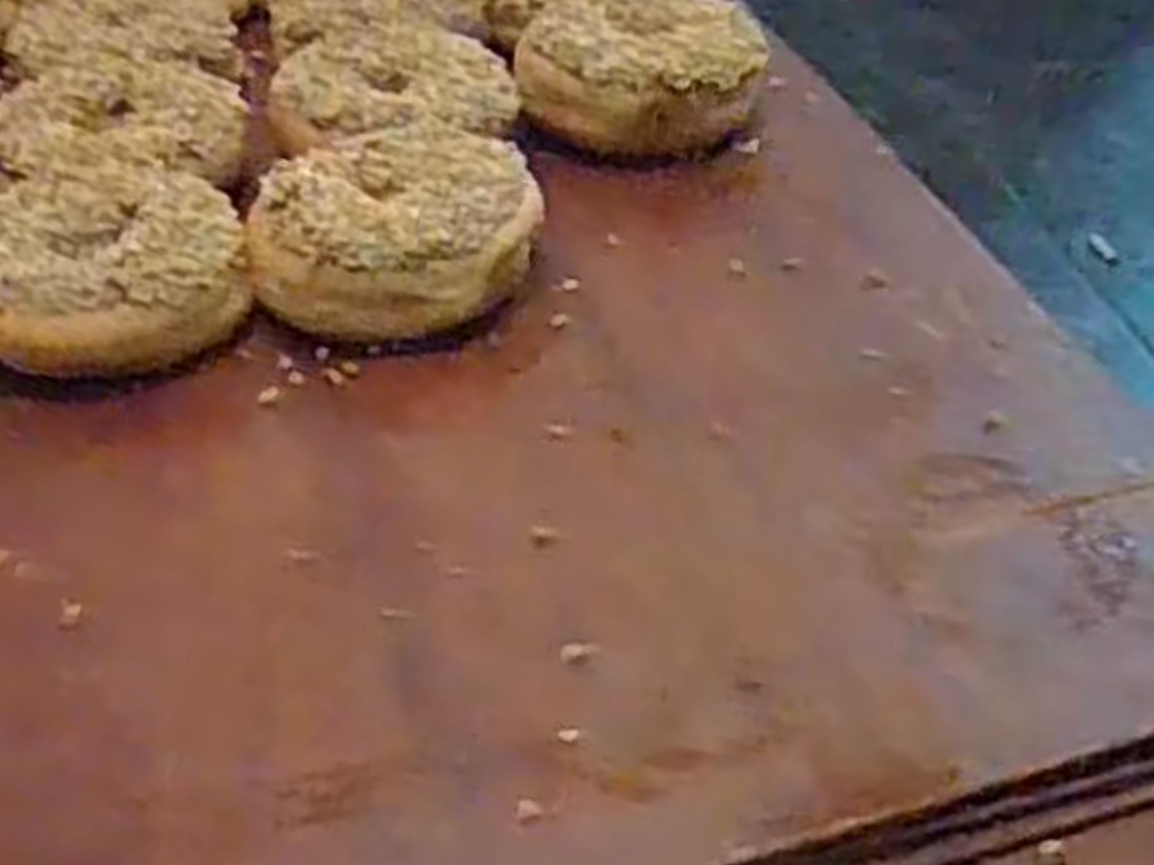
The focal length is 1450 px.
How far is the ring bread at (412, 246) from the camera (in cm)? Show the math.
Edge pixels: (245, 223), (544, 223)
Actual size ≈ 10.0 cm
Size in pixels = 544 - 245 = 299 px
Distance = focal length * actual size / size in pixels = 1450 * 10.0 / 299 = 48.5 cm
